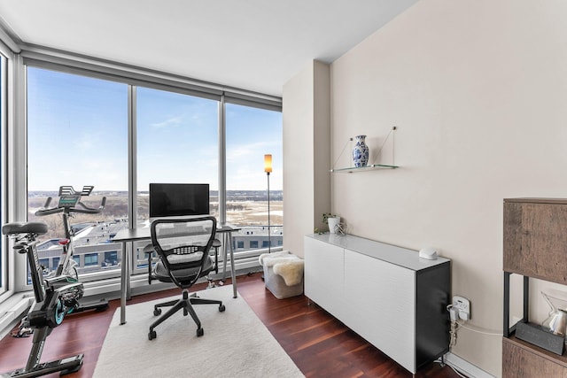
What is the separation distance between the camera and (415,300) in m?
1.48

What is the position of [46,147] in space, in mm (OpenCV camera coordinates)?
(-2535, -445, 2551)

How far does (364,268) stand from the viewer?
183cm

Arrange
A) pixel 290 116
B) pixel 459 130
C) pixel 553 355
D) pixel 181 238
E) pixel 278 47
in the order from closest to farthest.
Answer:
pixel 553 355 < pixel 459 130 < pixel 181 238 < pixel 278 47 < pixel 290 116

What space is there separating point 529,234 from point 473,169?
536mm

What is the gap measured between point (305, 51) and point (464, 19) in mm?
1391

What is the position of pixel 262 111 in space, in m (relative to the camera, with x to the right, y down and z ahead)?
(-0.33, -1.23, 3.80)

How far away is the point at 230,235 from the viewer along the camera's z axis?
2699 mm

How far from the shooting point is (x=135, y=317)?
230 cm

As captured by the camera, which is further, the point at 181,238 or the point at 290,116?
the point at 290,116

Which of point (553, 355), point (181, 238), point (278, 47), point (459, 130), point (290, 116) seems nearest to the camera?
point (553, 355)

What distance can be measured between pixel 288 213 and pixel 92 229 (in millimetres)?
2326

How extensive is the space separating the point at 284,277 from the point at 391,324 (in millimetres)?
1188

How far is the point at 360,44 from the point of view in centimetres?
238

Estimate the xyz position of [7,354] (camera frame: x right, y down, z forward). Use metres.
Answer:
(-2.08, 1.25, 1.79)

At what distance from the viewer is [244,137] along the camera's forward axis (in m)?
3.63

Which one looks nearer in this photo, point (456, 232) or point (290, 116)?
point (456, 232)

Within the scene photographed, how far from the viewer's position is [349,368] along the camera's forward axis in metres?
1.64

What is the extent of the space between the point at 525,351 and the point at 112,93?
408cm

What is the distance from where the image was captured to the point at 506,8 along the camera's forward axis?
1390 mm

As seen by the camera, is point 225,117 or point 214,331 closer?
point 214,331

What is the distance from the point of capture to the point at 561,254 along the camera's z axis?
1.04 metres

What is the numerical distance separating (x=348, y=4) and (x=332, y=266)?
2.18m
